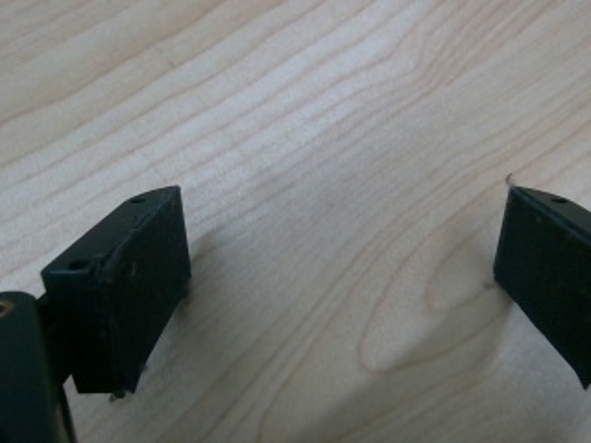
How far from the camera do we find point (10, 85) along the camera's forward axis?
122 millimetres

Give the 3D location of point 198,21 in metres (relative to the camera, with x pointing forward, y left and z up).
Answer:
(0.128, 0.031, 0.064)

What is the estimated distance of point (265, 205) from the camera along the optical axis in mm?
108

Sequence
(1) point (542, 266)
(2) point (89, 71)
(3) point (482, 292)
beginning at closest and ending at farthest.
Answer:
(1) point (542, 266), (3) point (482, 292), (2) point (89, 71)

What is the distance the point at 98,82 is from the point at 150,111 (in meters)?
0.020

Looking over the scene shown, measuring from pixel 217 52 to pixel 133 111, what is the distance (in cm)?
3.1

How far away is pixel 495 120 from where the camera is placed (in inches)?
4.47

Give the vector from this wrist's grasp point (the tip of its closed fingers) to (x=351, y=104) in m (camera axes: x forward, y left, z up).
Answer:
(0.005, -0.001, 0.041)

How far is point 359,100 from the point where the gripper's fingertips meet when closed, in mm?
43

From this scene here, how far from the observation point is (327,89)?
118 millimetres

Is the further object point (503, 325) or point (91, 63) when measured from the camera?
point (91, 63)

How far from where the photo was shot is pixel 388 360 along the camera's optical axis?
9.6 centimetres

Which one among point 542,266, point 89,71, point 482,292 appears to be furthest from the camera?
point 89,71

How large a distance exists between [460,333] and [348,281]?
3.1 centimetres

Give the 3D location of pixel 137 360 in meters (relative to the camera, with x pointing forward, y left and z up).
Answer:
(0.074, 0.029, -0.025)

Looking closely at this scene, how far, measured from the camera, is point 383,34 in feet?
0.409

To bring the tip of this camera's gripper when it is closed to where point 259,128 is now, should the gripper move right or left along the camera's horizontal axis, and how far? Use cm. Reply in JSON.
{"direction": "left", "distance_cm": 2.6}

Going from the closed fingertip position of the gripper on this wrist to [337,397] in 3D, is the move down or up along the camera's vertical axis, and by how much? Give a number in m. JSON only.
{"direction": "down", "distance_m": 0.035}

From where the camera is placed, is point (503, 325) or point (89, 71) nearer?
point (503, 325)

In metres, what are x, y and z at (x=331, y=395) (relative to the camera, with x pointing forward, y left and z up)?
(0.094, -0.009, -0.041)

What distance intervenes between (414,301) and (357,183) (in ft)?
0.114

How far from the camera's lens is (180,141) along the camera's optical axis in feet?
0.376

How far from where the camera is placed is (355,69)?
4.75 inches

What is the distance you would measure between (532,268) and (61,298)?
88mm

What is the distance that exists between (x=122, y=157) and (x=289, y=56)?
0.058m

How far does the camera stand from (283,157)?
112 millimetres
